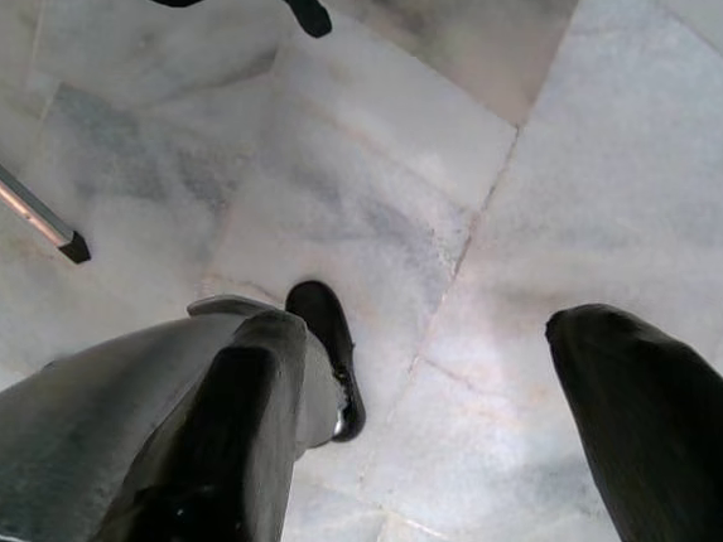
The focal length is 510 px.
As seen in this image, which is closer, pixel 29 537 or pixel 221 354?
pixel 221 354

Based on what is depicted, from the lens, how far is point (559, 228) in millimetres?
637

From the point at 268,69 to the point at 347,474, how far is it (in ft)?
1.698

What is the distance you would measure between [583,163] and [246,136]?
42.2 cm

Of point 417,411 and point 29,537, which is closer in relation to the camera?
point 29,537

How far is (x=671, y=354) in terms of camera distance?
0.072m

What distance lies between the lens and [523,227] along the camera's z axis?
63.6cm

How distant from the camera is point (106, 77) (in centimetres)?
63.3

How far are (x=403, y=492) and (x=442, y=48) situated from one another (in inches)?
21.96

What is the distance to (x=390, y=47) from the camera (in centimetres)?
62.6

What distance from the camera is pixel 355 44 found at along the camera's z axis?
62.6 cm

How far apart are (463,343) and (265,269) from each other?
265 mm

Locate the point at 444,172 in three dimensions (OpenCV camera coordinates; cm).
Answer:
(10.4, -12.3, 63.3)

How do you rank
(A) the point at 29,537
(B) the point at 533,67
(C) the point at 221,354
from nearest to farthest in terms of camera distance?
(C) the point at 221,354 < (A) the point at 29,537 < (B) the point at 533,67

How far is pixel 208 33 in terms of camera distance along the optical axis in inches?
24.74

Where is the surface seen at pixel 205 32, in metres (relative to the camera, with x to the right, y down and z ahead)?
(-0.194, -0.297, 0.629)

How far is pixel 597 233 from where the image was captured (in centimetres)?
63.9

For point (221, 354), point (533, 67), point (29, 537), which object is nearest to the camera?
point (221, 354)

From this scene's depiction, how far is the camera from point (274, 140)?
24.89 inches

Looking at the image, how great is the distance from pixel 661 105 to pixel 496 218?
0.250 meters

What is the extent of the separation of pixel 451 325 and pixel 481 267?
82 mm

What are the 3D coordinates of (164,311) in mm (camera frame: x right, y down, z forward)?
(-249, 52, 641)
